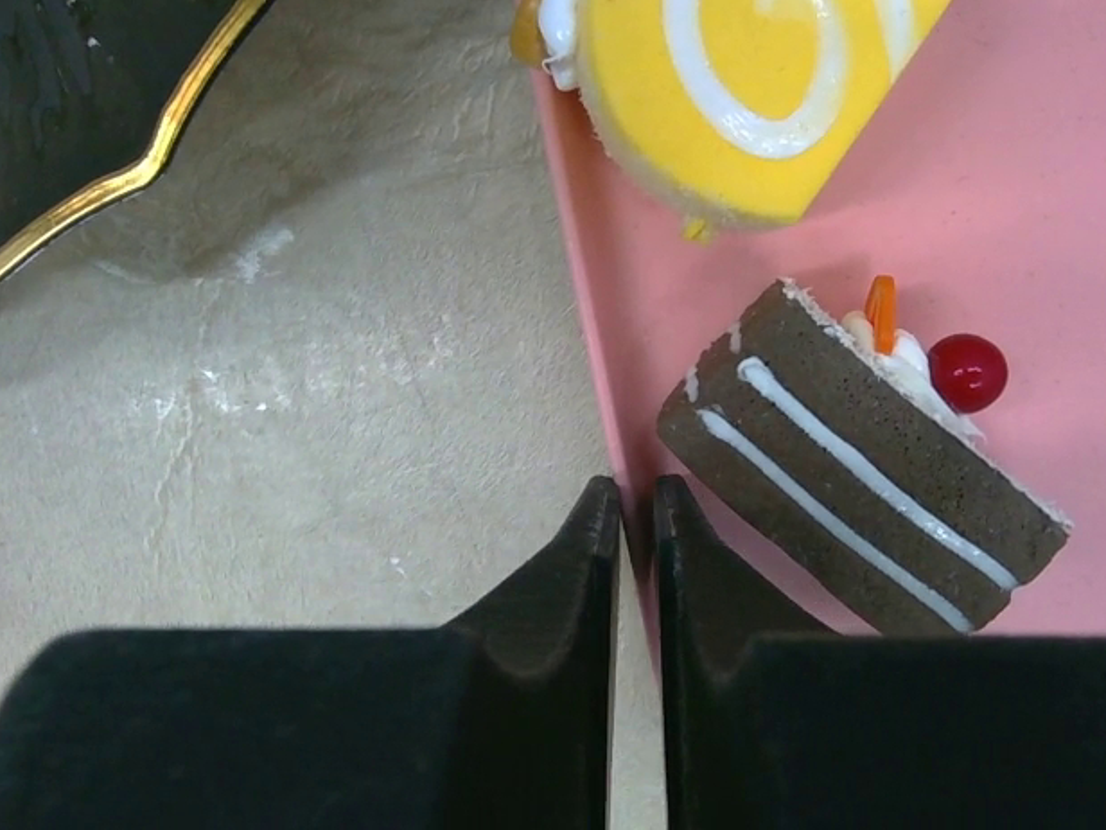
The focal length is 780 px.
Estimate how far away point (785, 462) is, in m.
0.12
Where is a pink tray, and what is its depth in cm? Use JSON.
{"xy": [1097, 187], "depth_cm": 14.0}
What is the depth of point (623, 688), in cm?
16.5
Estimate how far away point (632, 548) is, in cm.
14.2
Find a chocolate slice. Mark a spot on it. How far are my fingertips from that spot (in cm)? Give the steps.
Where the fingertips would meet: pixel (636, 492), depth ≈ 15.0 cm
Chocolate slice: pixel (855, 478), depth ≈ 12.4 cm
Ahead = object depth - fingertip depth = 12.4 - 15.0 = -2.6 cm
Right of the fingertips ≈ 3.5 cm
Down from the fingertips ≈ -0.5 cm
Straight-line distance = √(ahead² + right² + down²) = √((-2.6)² + 3.5² + (-0.5)²) = 4.4 cm
